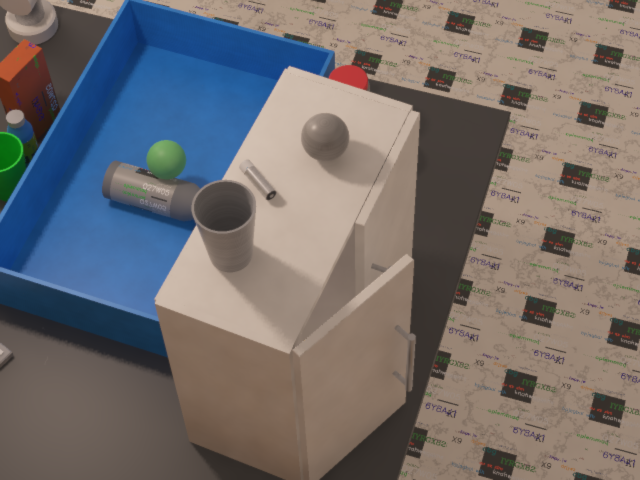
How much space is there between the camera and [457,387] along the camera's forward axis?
10.255ft

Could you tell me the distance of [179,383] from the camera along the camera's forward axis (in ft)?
6.516

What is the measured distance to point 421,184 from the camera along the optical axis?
7.923ft

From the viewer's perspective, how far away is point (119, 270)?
2.332 m

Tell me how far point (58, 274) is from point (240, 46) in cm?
53.2

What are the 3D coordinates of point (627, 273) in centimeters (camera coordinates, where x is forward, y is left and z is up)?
(327.5, -72.8, -7.9)

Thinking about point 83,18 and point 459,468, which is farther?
point 459,468

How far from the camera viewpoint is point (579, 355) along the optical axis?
3.162 m

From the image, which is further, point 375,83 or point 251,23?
point 251,23

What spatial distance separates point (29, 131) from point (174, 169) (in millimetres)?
276

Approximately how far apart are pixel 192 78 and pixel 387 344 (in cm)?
81.3

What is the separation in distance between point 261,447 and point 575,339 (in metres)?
1.316

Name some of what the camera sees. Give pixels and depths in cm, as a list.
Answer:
- ball [166,159]: 230.8 cm

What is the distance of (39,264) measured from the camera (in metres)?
2.342

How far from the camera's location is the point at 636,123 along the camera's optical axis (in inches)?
138.27

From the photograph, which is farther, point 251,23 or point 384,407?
point 251,23

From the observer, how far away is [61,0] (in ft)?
12.420

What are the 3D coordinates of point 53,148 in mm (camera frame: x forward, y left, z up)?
(2369, 456, 157)
